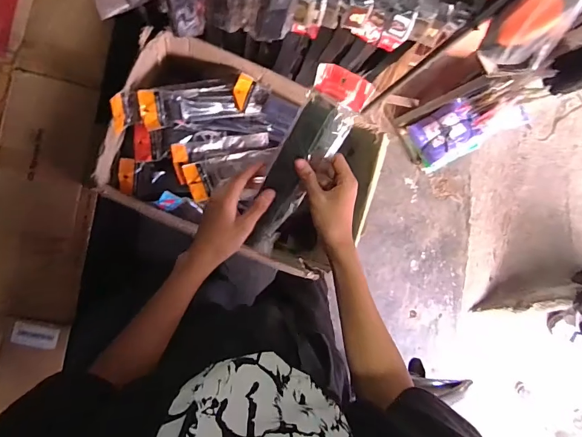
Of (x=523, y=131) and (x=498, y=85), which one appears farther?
(x=523, y=131)

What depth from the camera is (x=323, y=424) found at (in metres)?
0.380

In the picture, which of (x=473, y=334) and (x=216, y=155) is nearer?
(x=216, y=155)

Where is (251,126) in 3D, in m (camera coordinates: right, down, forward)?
(-0.089, -0.209, 0.887)

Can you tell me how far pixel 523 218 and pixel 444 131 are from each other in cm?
74.9

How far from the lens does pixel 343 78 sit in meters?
0.501

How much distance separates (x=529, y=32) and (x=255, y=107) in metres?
0.519

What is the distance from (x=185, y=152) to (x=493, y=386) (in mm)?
1837

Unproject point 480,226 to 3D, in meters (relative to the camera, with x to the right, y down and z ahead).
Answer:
(0.833, 0.033, 1.711)

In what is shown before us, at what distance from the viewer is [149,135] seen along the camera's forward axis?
2.653ft

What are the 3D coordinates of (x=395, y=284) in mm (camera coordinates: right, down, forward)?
(439, 276, 1637)

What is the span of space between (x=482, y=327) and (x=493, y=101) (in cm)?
106.0

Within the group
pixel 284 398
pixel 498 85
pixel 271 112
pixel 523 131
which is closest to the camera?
pixel 284 398

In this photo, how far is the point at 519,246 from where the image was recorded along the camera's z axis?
5.994 ft

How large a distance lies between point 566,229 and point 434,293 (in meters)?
0.824

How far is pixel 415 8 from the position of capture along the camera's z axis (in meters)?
0.684

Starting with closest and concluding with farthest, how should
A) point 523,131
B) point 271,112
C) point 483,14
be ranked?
point 483,14
point 271,112
point 523,131

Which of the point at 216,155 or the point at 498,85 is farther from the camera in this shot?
the point at 498,85

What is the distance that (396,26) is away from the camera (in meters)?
0.721

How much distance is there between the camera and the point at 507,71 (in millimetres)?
694

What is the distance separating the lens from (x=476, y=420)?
185.4 cm

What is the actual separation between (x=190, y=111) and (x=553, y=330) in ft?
6.182

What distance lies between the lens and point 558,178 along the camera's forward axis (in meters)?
1.895
